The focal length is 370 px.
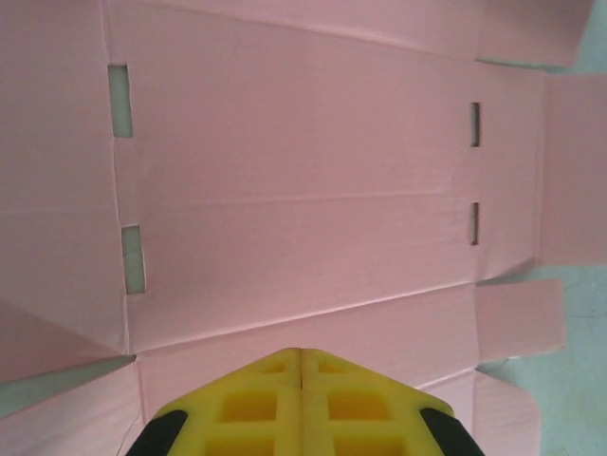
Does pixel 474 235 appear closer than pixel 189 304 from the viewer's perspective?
No

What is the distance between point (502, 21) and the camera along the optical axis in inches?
6.85

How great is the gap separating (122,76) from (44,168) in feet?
0.108

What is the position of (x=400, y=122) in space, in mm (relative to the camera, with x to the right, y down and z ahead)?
(42, -43, 150)

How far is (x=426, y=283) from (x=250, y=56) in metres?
0.115

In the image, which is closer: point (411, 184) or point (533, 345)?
point (411, 184)

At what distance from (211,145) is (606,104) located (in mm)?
199

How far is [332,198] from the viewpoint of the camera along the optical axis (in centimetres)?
13.8

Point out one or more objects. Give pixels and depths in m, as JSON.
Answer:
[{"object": "pink sheet", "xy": [285, 171], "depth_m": 0.129}]

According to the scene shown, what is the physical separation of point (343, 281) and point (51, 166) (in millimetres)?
101

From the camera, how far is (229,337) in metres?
0.123

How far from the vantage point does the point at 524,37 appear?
180 millimetres

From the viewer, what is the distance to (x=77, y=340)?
4.06 inches

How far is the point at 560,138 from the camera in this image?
0.638ft

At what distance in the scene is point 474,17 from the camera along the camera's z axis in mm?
166

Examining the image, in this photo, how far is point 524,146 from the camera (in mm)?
188

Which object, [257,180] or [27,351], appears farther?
[257,180]

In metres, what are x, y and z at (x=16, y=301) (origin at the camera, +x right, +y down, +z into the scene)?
(-0.073, 0.019, 0.096)
